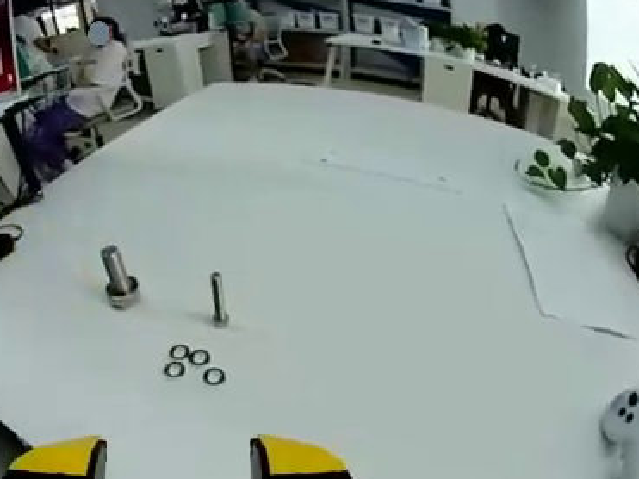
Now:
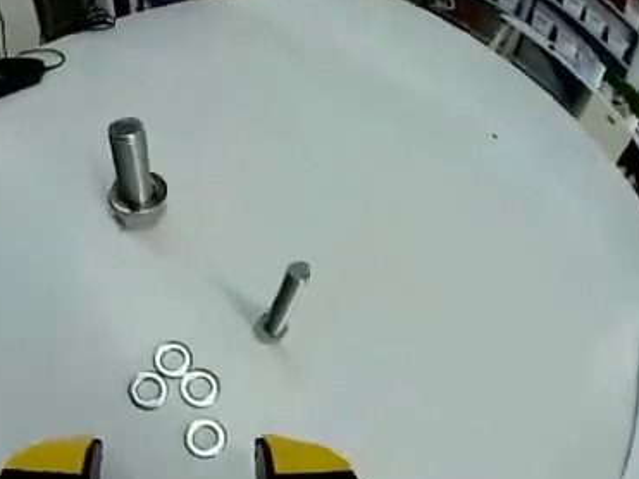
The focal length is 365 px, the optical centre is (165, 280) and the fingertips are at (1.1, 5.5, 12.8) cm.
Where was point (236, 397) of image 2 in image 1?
[219, 353]
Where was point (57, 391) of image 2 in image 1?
[124, 392]
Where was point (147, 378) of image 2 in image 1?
[170, 362]
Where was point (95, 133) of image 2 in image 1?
[75, 265]
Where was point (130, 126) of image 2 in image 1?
[111, 249]
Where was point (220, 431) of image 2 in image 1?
[220, 369]
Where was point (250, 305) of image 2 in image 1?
[203, 315]
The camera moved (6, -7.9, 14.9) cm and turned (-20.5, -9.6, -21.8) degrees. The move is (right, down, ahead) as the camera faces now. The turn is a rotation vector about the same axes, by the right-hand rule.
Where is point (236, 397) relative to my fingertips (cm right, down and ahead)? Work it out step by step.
In image 1: (219, 353)
Lens distortion: small
With the camera's turn undone = (219, 353) rotated by (20.5, 9.6, 21.8) degrees = (274, 251)
Parallax in y = 251 - 397 = -146 px
Pixels from centre = 251 - 280 = -29 px
Depth = (focal length * move down - pixels from centre * move ahead) / parallax = (365 * (-7.9) - (-29) * 14.9) / (-146) = (-2883.5 - (-432.1)) / (-146) = -2451.4 / (-146) = 16.8 cm
Right of the camera ≈ 3.5 cm
Down from the camera ≈ 5.6 cm
Offset = (right, down, depth) - fingertips = (3.5, 5.6, 16.8) - (1.1, 5.5, 12.8) = (2.4, 0.1, 4.0) cm
Between the fingers? no
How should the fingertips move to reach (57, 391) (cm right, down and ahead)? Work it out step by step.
In image 1: (124, 392)
Lens distortion: small
With the camera's turn undone = (124, 392) rotated by (20.5, 9.6, 21.8) degrees = (172, 250)
Parallax in y = 250 - 391 = -141 px
Pixels from centre = 250 - 280 = -30 px
Depth = (focal length * move down - pixels from centre * move ahead) / parallax = (365 * (-7.9) - (-30) * 14.9) / (-141) = (-2883.5 - (-447)) / (-141) = -2436.5 / (-141) = 17.3 cm
Right of the camera ≈ -5.4 cm
Down from the camera ≈ 5.6 cm
Offset = (right, down, depth) - fingertips = (-5.4, 5.6, 17.3) - (1.1, 5.5, 12.8) = (-6.5, 0.1, 4.5) cm
Between the fingers? no
